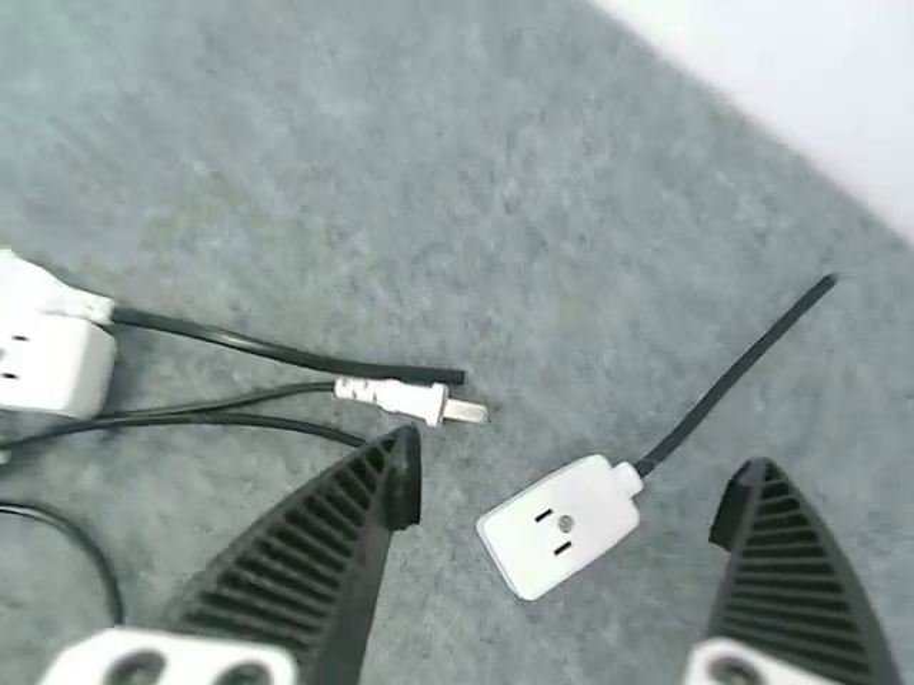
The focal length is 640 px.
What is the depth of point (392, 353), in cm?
23.9
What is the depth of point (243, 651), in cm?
7.0
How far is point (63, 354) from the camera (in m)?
0.20
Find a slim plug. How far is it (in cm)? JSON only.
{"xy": [407, 401], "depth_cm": 21.7}
